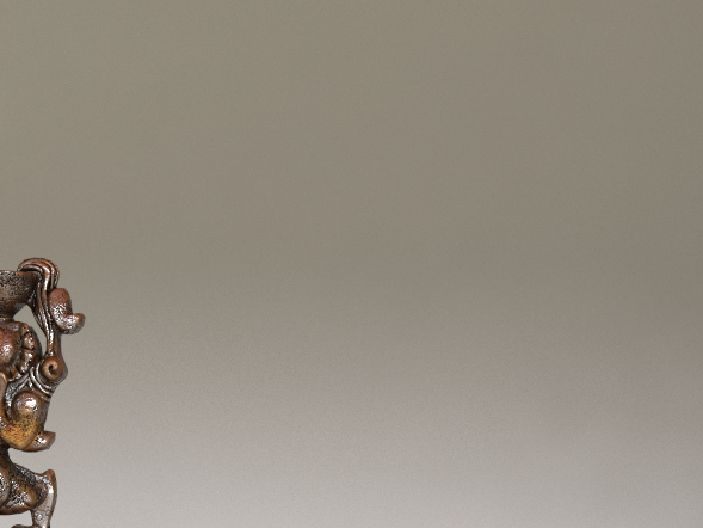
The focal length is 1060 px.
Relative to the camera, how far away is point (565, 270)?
2952 millimetres

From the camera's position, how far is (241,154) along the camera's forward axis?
284cm

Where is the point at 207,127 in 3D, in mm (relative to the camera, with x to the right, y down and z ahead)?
(-389, -367, 2833)

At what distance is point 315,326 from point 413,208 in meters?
0.42

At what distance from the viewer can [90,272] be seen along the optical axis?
2724 mm

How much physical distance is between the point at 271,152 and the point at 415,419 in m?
0.81

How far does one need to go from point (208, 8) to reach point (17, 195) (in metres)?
0.72

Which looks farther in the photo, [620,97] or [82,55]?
[620,97]

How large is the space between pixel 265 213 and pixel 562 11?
1.03 m

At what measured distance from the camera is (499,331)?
9.51 ft

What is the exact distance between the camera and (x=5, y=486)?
105 centimetres

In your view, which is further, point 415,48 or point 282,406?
point 415,48

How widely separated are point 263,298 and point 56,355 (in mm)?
1699

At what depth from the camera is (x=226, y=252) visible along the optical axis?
279 centimetres

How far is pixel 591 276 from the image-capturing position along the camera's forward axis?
117 inches

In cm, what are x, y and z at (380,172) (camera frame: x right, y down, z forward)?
(8, -25, 290)

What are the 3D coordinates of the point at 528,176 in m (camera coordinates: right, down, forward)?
(0.48, -0.24, 2.97)

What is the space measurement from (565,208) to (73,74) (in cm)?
139

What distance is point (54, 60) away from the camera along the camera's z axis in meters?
2.78

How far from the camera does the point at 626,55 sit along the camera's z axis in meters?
3.07
